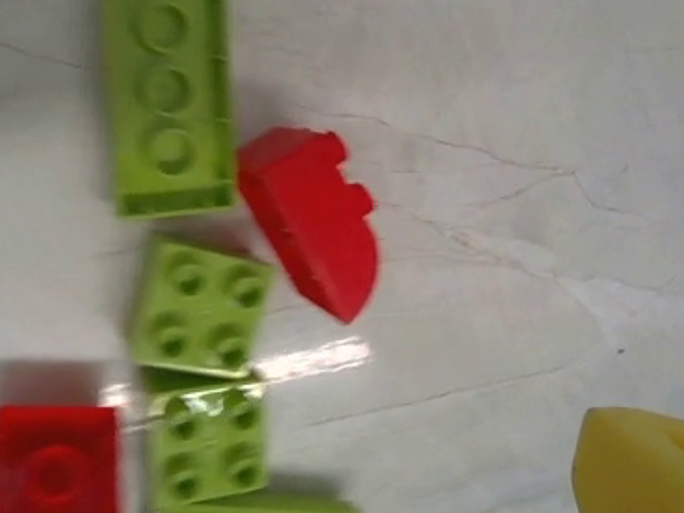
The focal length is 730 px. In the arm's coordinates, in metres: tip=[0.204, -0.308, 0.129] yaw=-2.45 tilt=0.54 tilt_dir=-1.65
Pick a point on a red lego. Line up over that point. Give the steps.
Red lego: at (311, 214)
Where the gripper would land: (110, 273)
Error right in the image ≈ 0.043 m
Error up in the image ≈ 0.018 m
Image right, in the arm's axes = (cos(yaw), sin(yaw)) = (cos(-2.45), sin(-2.45)) = (-0.770, -0.638)
Image up, in the arm's axes = (-sin(yaw), cos(yaw)) = (0.638, -0.770)
Move = error right · image right + error up · image up = 0.043 · (-0.770, -0.638) + 0.018 · (0.638, -0.770) = (-0.022, -0.041) m
Target = tip + move = (0.204, -0.308) + (-0.022, -0.041) = (0.182, -0.349) m
Distance to move = √((-0.022)² + (-0.041)²) = 0.047 m
Already lined up (within 0.02 m)? 0.047 ≥ 0.02, so no
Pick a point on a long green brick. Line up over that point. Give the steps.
Long green brick: at (162, 10)
Where the gripper would land: (110, 273)
Error right in the image ≈ 0.011 m
Error up in the image ≈ 0.069 m
Image right, in the arm's axes = (cos(yaw), sin(yaw)) = (cos(-2.45), sin(-2.45)) = (-0.770, -0.638)
Image up, in the arm's axes = (-sin(yaw), cos(yaw)) = (0.638, -0.770)
Move = error right · image right + error up · image up = 0.011 · (-0.770, -0.638) + 0.069 · (0.638, -0.770) = (0.036, -0.060) m
Target = tip + move = (0.204, -0.308) + (0.036, -0.060) = (0.240, -0.368) m
Distance to move = √(0.036² + (-0.060)²) = 0.070 m
Already lined up (within 0.02 m)? 0.070 ≥ 0.02, so no
